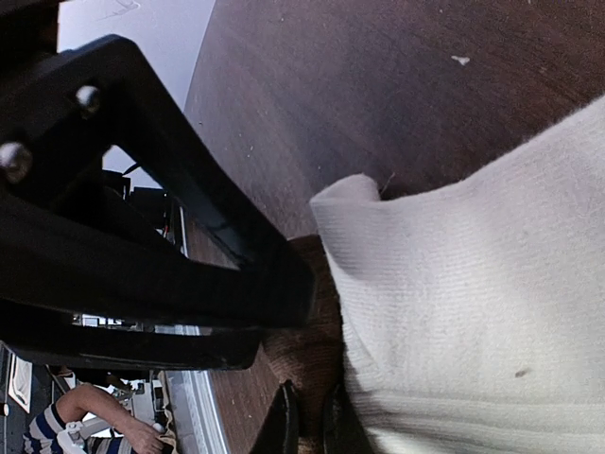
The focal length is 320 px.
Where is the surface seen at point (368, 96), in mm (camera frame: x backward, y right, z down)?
(-95, 19, -41)

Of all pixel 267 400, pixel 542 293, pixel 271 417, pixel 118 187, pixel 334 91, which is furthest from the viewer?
pixel 118 187

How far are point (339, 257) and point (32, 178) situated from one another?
72 mm

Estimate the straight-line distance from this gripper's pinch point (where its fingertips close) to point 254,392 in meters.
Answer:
0.087

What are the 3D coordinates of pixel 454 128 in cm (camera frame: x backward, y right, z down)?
(-6.8, 3.4, -2.3)

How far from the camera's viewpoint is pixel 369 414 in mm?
77

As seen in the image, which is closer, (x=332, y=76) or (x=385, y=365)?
(x=385, y=365)

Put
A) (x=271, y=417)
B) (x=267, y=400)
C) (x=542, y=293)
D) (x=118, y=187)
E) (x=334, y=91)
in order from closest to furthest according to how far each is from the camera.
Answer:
(x=542, y=293) → (x=271, y=417) → (x=334, y=91) → (x=267, y=400) → (x=118, y=187)

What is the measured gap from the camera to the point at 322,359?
0.273 ft

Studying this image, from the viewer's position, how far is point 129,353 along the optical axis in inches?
2.85

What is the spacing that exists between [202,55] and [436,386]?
498mm

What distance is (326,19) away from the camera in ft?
0.392

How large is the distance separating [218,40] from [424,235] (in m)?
0.361

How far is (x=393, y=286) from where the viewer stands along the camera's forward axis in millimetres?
73

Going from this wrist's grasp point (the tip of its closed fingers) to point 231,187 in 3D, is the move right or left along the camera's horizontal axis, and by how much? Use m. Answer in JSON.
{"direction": "left", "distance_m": 0.018}

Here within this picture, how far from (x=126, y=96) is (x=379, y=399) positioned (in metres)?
0.096

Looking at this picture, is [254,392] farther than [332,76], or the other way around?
[254,392]

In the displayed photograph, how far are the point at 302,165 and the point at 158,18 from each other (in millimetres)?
522

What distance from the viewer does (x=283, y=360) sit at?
0.280ft

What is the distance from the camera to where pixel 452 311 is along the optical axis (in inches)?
2.46

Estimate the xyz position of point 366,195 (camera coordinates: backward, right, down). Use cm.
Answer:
(-8.2, 1.5, -0.8)

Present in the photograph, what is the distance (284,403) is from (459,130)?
82 millimetres

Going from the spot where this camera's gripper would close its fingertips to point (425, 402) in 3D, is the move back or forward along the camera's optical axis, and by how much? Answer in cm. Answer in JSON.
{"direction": "back", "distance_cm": 2.7}

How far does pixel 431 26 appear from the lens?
72 mm

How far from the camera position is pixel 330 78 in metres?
0.115

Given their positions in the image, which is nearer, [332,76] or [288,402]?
[288,402]

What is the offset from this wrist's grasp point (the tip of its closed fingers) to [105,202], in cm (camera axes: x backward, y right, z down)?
(-0.3, -7.1, -6.2)
